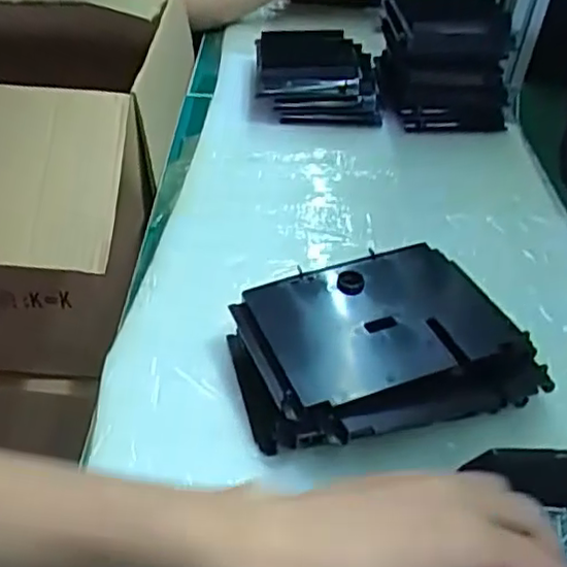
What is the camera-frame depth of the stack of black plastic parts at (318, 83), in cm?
85.9
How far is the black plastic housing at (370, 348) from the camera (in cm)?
49.4
